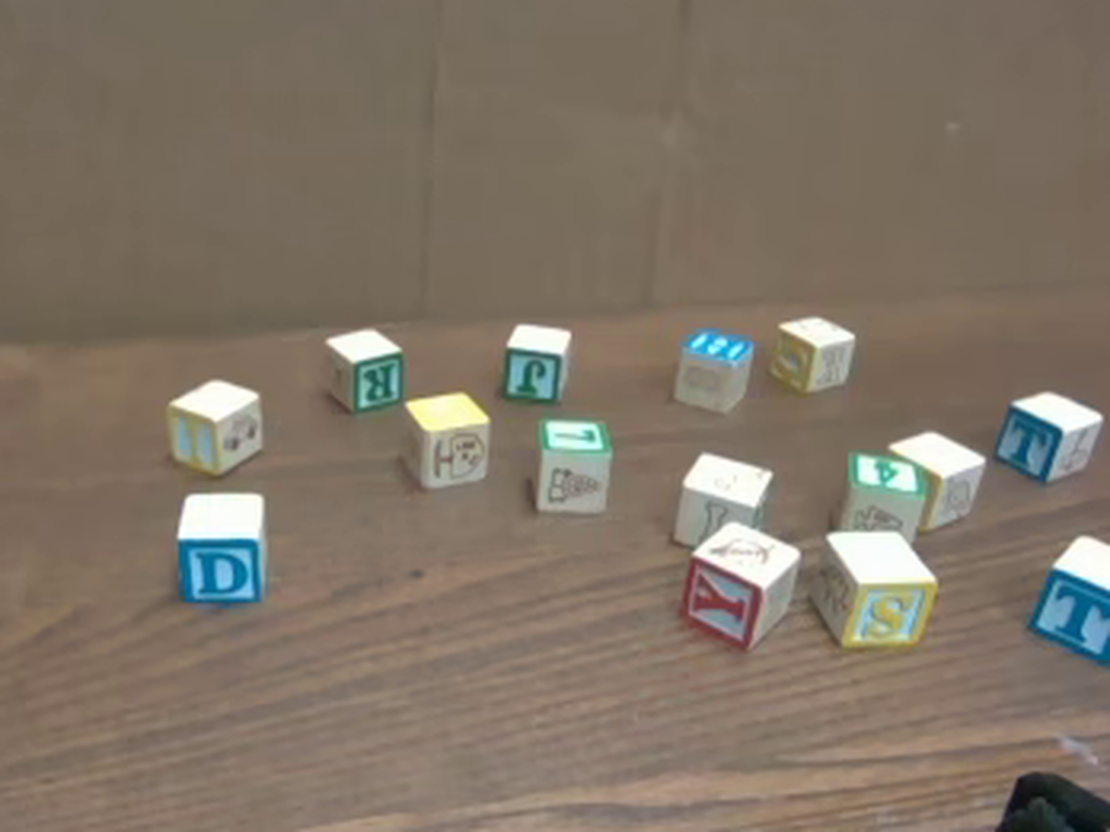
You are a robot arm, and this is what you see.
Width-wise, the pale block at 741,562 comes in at 36mm.
